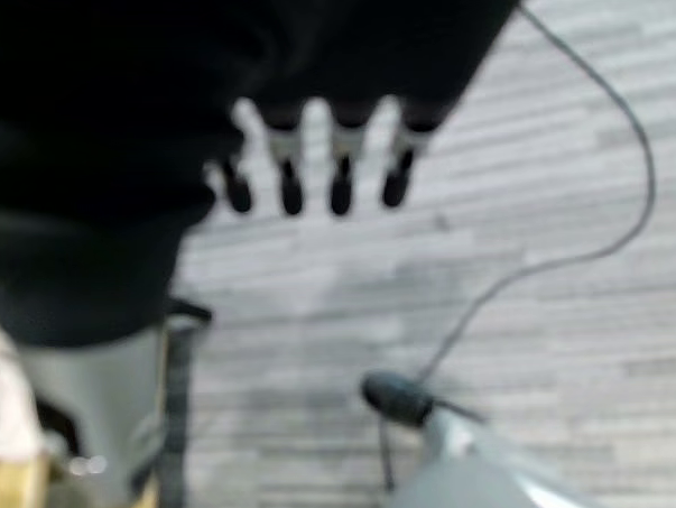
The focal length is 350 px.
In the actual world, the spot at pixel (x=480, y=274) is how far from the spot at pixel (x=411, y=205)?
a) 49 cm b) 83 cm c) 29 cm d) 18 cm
d
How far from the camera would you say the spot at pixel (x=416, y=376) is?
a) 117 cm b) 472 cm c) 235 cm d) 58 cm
d
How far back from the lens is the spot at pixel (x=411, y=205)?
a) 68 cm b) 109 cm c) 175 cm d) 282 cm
a
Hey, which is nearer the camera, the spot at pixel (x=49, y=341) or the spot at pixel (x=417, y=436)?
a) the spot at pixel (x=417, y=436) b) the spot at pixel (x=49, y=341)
b
